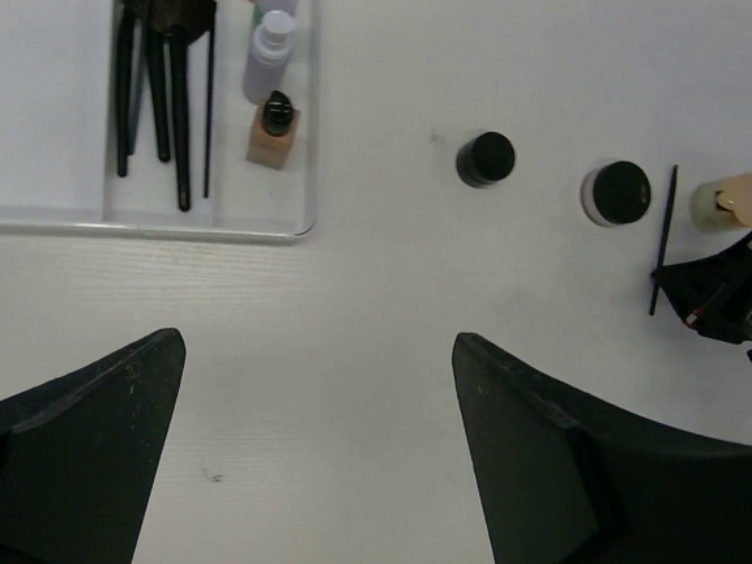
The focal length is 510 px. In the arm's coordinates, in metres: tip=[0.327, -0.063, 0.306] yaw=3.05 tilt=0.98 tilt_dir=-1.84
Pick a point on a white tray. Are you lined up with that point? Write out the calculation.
White tray: pixel (26, 115)
Going straight down, the gripper lands at: (245, 328)
Gap right in the picture ≈ -0.173 m
Gap up in the picture ≈ 0.166 m
Picture right, in the arm's axes = (cos(yaw), sin(yaw)) = (cos(3.05), sin(3.05)) = (-0.996, 0.091)
Picture up, in the arm's axes = (-sin(yaw), cos(yaw)) = (-0.091, -0.996)
Move = gap right * picture right + gap up * picture up = -0.173 * (-0.996, 0.091) + 0.166 * (-0.091, -0.996) = (0.157, -0.181) m
Goal = tip + move = (0.327, -0.063) + (0.157, -0.181) = (0.484, -0.244) m
Distance to move = sqrt(0.157^2 + (-0.181)^2) = 0.240 m
Lined up (within 0.02 m)? 0.240 >= 0.02, so no
